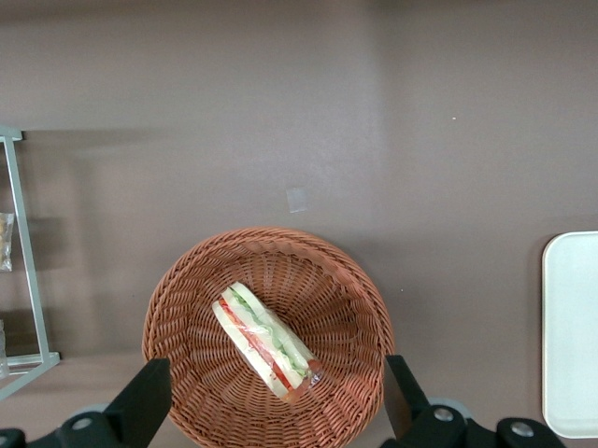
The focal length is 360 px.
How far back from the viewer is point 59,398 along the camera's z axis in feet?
1.66

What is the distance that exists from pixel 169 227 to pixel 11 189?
21.9 cm

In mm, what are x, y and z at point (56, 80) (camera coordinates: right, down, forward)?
(-318, -193, 467)

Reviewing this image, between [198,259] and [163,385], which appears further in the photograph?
[198,259]

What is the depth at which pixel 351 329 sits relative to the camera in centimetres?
46.0

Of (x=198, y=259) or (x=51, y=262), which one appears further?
(x=51, y=262)

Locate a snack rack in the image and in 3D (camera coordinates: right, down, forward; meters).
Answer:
(19, 252), at (-0.384, 0.031, 0.489)

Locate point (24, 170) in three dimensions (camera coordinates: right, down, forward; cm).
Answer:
(-36.9, -7.9, 48.0)

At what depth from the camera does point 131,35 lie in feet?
1.50

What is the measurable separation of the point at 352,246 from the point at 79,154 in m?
0.38

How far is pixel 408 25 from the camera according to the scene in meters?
0.44

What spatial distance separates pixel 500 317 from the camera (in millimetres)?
462

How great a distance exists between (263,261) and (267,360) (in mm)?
130

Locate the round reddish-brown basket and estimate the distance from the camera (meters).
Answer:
(346,280), 0.432 meters

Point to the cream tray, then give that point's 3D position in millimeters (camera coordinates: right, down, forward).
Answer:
(572, 327), at (342, 123, 455)

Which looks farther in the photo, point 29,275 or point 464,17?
point 29,275

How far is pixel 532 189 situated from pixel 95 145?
1.836 ft

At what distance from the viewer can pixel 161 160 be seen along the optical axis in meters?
0.47

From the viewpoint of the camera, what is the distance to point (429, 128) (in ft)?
1.47

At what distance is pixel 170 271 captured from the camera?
0.42m

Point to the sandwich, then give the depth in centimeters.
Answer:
(266, 341), 38.3 centimeters
